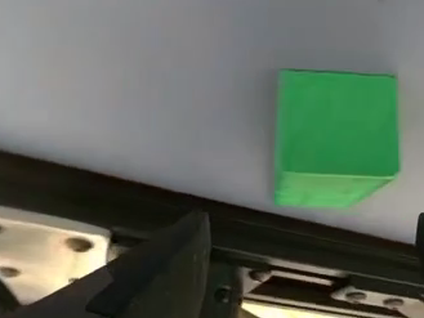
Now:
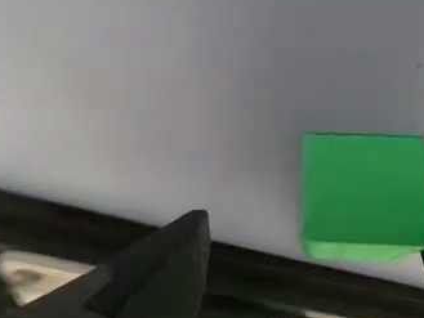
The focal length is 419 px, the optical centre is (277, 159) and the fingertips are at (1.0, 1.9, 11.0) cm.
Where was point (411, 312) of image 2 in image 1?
[375, 259]
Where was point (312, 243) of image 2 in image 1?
[284, 178]
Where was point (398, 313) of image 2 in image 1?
[362, 260]
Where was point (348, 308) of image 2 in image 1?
[313, 256]
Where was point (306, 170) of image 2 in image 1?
[280, 108]
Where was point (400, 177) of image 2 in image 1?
[370, 113]
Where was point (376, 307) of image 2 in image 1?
[342, 255]
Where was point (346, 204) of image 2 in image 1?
[317, 138]
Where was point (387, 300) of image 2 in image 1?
[352, 248]
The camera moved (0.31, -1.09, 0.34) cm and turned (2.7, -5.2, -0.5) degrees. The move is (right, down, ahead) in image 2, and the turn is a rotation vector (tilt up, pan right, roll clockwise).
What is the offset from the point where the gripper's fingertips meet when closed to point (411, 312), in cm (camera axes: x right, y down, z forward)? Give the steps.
Match in image 1: (375, 259)
Lens distortion: small
Corrected for the turn = (375, 259) rotated by (-2.7, 5.2, 0.5) degrees = (417, 284)
Parallax in y = 284 - 312 = -28 px
Pixels from centre = 284 - 159 = 125 px
Depth = (focal length × move down - pixels from centre × move ahead) / parallax = (419 × (-1.09) - 125 × 0.34) / (-28) = (-456.71 - 42.5) / (-28) = -499.21 / (-28) = 17.8 cm
Right of the camera = (x - centre x) × depth / focal length = (411 - 277) × 17.8 / 419 = 5.7 cm
Down from the camera = (y - centre y) × depth / focal length = (312 - 159) × 17.8 / 419 = 6.5 cm
Offset = (right, down, depth) - fingertips = (5.7, 6.5, 17.8) - (1.0, 1.9, 11.0) = (4.7, 4.6, 6.8) cm
Would the fingertips close on that exact spot? no
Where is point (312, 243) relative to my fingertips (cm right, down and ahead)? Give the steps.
Match in image 1: (284, 178)
Lens distortion: small
Corrected for the turn = (284, 178) rotated by (-2.7, 5.2, 0.5) degrees = (322, 198)
Parallax in y = 198 - 243 = -45 px
Pixels from centre = 198 - 159 = 39 px
Depth = (focal length × move down - pixels from centre × move ahead) / parallax = (419 × (-1.09) - 39 × 0.34) / (-45) = (-456.71 - 13.26) / (-45) = -469.97 / (-45) = 10.4 cm
Right of the camera = (x - centre x) × depth / focal length = (312 - 277) × 10.4 / 419 = 0.9 cm
Down from the camera = (y - centre y) × depth / focal length = (243 - 159) × 10.4 / 419 = 2.1 cm
Offset = (right, down, depth) - fingertips = (0.9, 2.1, 10.4) - (1.0, 1.9, 11.0) = (-0.1, 0.2, -0.6) cm
Would the fingertips close on that exact spot? yes
